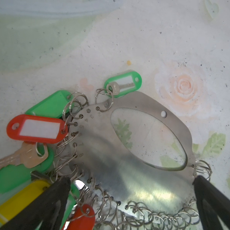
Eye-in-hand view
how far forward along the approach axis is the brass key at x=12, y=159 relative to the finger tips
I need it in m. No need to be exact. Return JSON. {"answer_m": 0.02}
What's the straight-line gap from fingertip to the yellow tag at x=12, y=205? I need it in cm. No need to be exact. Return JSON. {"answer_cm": 9}
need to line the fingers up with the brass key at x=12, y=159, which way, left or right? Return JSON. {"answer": "left"}
